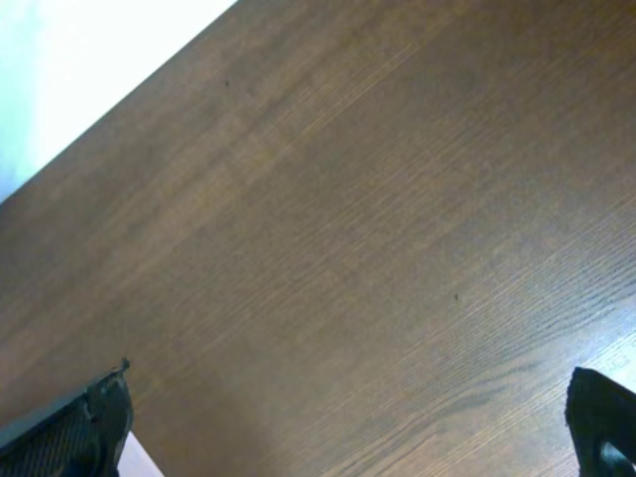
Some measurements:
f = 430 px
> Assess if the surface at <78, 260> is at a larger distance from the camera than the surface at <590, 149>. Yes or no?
yes
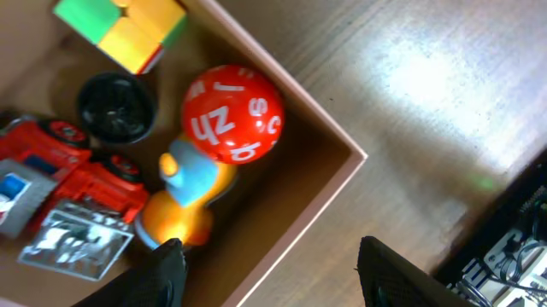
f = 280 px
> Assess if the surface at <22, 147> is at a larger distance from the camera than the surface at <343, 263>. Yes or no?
no
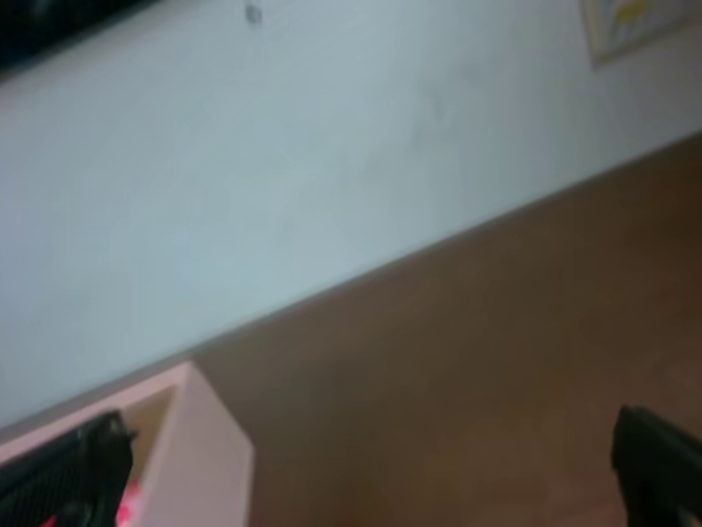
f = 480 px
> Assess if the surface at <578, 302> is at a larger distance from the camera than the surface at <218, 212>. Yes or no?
no
